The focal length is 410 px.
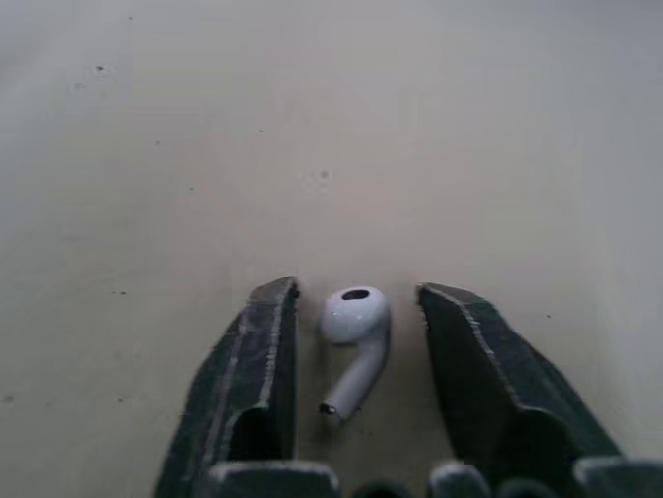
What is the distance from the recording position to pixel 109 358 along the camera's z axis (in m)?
0.098

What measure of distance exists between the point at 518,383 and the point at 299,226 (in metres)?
0.075

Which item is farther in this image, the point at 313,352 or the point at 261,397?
the point at 313,352

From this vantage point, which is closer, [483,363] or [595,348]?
[483,363]

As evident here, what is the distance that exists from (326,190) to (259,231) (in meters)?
0.025

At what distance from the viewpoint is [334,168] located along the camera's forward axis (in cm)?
13.2

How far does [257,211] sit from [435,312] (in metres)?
0.064

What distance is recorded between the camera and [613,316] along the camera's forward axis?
0.108 meters

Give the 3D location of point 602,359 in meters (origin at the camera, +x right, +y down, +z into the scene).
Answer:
(0.069, 0.028, 0.102)

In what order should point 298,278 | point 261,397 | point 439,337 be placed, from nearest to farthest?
point 261,397, point 439,337, point 298,278

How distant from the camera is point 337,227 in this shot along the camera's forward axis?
0.121 m

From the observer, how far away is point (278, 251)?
0.116 meters

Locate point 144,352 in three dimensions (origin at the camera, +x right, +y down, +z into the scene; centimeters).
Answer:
(-4.7, 2.5, 9.9)

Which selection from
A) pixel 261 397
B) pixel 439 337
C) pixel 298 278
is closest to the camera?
pixel 261 397

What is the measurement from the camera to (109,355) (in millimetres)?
99

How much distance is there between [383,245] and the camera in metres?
0.118

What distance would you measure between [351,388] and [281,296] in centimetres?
2.8

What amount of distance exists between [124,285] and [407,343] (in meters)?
0.077

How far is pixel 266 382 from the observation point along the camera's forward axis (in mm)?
62

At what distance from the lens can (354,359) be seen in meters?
0.091

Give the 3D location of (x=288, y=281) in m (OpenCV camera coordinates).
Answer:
(-0.010, 0.007, 0.088)

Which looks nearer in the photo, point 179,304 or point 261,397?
point 261,397

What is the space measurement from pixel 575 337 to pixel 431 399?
43 mm
